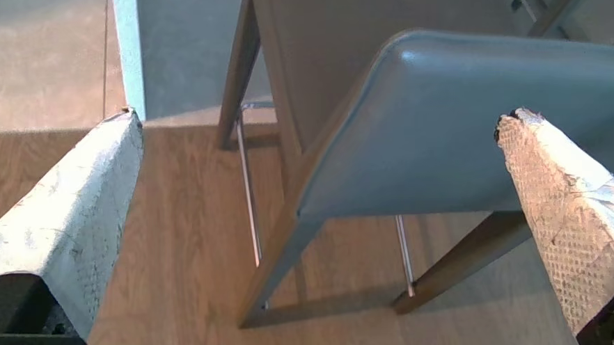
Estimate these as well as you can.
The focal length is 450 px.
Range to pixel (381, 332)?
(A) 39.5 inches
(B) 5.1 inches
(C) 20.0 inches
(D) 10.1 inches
A
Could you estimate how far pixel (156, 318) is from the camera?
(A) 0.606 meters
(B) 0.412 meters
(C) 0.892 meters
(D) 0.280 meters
C
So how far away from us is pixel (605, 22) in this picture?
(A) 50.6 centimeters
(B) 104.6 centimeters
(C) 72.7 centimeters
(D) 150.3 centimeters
D
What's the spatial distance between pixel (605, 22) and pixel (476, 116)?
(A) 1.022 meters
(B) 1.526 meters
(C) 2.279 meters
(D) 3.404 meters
B
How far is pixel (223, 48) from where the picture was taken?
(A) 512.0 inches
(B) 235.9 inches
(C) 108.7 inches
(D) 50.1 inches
D
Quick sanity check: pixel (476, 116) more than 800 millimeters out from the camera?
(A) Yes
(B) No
B
